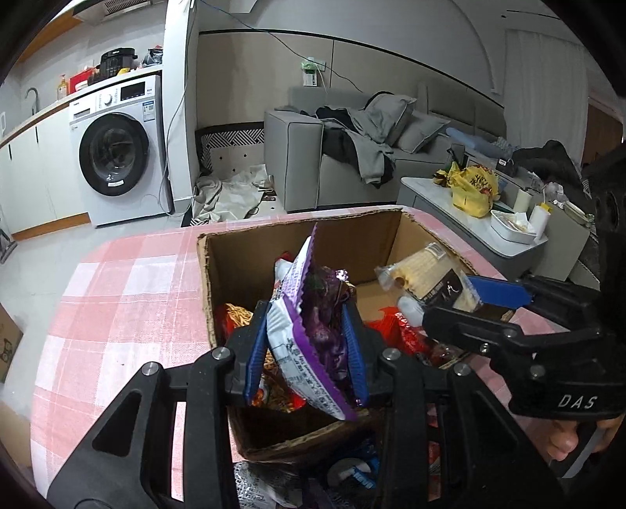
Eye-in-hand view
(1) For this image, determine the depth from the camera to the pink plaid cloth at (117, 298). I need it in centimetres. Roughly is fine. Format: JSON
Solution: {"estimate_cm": 24}
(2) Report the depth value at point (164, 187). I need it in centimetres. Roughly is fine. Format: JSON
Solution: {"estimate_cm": 130}
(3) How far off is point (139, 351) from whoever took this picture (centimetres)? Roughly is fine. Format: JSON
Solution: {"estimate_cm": 19}
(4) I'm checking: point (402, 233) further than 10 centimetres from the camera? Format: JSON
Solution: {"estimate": true}
